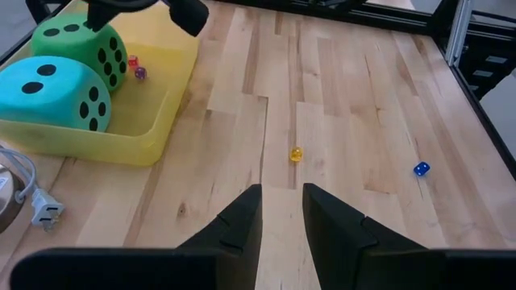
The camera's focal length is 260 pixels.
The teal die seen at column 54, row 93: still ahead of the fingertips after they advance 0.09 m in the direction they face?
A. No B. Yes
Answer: B
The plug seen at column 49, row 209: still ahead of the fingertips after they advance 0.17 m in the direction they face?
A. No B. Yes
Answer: A
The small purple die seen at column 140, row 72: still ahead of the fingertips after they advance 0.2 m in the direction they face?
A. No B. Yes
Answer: B
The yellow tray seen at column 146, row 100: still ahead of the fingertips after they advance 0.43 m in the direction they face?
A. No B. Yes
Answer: A
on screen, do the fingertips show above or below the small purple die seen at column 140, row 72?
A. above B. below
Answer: B
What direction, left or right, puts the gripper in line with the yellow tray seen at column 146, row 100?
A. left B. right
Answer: A
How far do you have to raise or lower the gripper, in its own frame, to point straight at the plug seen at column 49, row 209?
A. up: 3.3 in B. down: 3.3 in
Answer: B
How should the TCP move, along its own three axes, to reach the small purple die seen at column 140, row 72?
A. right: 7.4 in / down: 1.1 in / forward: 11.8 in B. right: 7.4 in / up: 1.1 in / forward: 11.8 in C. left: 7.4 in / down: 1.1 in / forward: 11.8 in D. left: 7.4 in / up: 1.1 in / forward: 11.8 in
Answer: D
